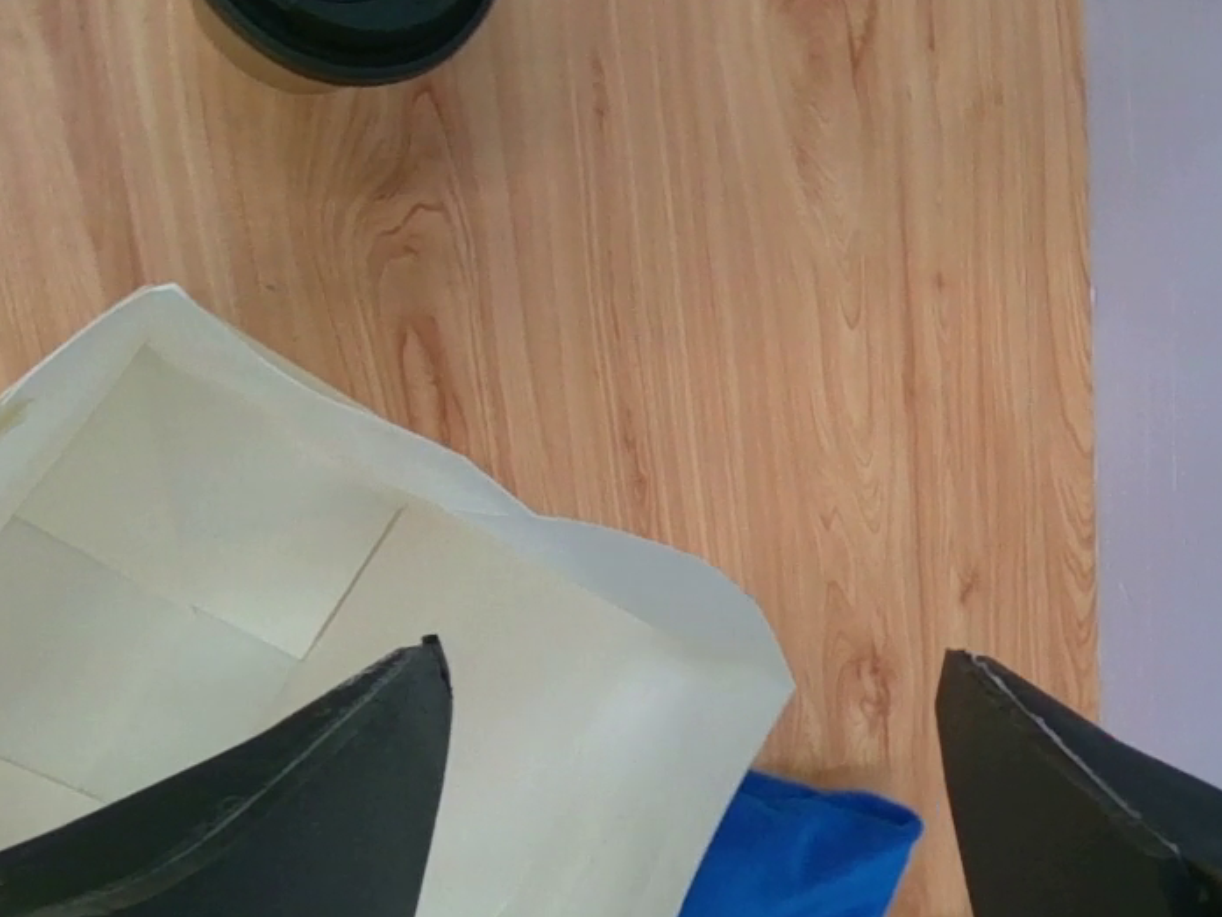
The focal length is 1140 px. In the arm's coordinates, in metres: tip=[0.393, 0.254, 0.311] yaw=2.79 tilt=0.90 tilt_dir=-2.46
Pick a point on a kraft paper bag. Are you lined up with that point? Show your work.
Kraft paper bag: pixel (177, 540)
Spot straight below the gripper: (260, 502)
Offset right in the image ≈ -0.027 m
Offset up in the image ≈ -0.012 m
Image right, in the arm's axes = (cos(yaw), sin(yaw)) = (cos(2.79), sin(2.79)) = (-0.939, 0.344)
Image up, in the arm's axes = (-sin(yaw), cos(yaw)) = (-0.344, -0.939)
Move = offset right × image right + offset up × image up = -0.027 × (-0.939, 0.344) + (-0.012) × (-0.344, -0.939) = (0.029, 0.002) m
Goal = tip + move = (0.393, 0.254) + (0.029, 0.002) = (0.422, 0.256) m
Distance to move = √(0.029² + 0.002²) = 0.029 m
Lined up (within 0.02 m)? 0.029 ≥ 0.02, so no
